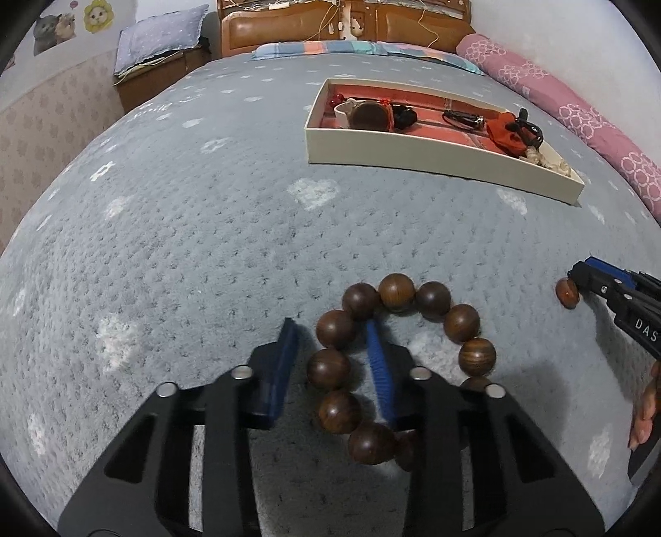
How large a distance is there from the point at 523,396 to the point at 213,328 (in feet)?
0.561

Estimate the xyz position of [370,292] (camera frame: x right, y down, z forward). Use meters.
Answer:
(0.019, 0.014, 0.121)

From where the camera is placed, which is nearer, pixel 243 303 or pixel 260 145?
pixel 243 303

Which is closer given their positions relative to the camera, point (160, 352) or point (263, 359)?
point (263, 359)

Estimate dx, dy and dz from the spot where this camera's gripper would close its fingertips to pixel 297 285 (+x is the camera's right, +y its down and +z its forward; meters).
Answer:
(-0.018, -0.023, 0.009)

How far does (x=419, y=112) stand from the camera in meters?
0.320

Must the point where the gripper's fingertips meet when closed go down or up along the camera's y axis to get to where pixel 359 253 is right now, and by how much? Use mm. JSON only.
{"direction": "up", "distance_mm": 41}

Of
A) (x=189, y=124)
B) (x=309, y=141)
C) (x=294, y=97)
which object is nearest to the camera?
(x=309, y=141)

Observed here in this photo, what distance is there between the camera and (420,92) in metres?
0.336

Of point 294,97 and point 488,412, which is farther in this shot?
point 294,97

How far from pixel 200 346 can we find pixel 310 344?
0.057 metres

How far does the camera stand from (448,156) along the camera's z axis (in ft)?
0.642

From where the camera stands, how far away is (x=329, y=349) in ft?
0.350

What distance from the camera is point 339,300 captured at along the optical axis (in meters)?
0.134

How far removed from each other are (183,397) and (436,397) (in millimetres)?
76

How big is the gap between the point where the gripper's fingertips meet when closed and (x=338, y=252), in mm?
48

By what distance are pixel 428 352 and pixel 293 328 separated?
6.7 cm

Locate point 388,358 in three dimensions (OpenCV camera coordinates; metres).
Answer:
(0.021, 0.033, 0.084)

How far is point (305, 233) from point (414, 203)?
0.284ft

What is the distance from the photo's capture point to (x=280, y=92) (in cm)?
40.9

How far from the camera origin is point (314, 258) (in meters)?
0.151

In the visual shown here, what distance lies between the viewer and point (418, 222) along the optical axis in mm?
171

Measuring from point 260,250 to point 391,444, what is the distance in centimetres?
12.8

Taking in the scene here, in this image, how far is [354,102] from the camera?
26.9 centimetres

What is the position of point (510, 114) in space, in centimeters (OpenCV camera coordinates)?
(27.0, -22.3, 26.1)

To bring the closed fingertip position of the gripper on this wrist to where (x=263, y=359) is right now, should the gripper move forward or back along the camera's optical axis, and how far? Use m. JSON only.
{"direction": "back", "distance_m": 0.047}

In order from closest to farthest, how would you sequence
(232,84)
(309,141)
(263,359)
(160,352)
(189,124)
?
1. (263,359)
2. (160,352)
3. (309,141)
4. (189,124)
5. (232,84)
